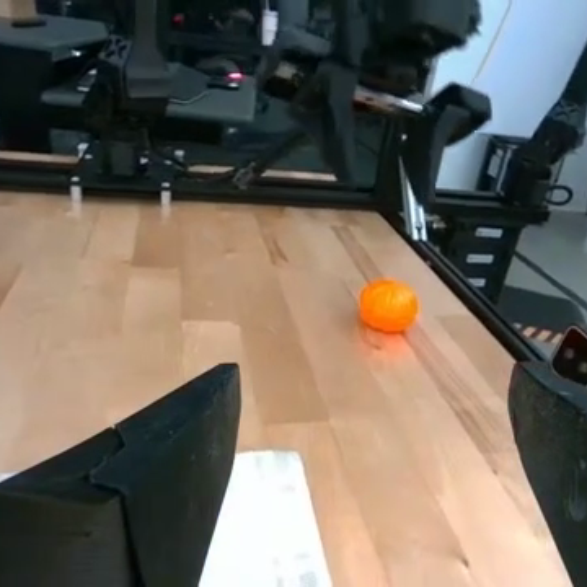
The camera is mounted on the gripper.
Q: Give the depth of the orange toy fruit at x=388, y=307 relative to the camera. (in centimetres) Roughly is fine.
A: 46 cm.
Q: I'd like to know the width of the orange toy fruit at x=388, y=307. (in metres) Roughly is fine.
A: 0.05 m.
